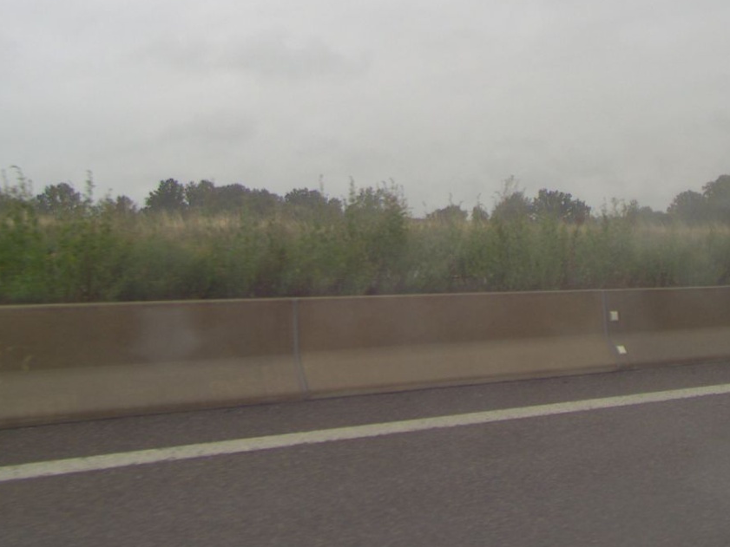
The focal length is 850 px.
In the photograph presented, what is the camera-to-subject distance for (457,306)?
8.03 meters

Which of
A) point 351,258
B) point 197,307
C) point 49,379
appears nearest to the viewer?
point 49,379

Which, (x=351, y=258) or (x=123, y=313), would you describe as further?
(x=351, y=258)

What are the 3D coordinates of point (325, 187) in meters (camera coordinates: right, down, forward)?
(-0.38, -0.81, 8.31)

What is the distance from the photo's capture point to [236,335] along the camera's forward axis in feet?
23.1

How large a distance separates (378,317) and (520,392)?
1.43 meters

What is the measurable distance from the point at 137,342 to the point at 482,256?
372cm

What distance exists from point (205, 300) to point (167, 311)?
32 cm

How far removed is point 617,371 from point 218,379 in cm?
398

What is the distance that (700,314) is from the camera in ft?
31.7

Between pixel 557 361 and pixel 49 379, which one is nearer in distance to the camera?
pixel 49 379

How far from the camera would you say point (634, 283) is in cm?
914

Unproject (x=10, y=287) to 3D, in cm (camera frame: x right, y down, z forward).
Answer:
(-279, 10, 688)

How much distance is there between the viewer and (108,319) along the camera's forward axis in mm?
6637

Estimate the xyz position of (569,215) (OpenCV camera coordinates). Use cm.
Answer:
(232, -64, 958)

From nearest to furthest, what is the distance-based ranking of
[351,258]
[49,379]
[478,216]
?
[49,379], [351,258], [478,216]

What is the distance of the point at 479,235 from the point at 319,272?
1.94 metres

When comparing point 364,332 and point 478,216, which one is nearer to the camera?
point 364,332

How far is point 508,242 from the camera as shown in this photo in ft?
29.1

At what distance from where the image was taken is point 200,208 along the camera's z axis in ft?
27.4

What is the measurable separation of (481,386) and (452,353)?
0.39 m

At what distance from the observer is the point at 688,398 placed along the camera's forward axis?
7198 mm

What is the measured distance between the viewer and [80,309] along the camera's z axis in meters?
6.57
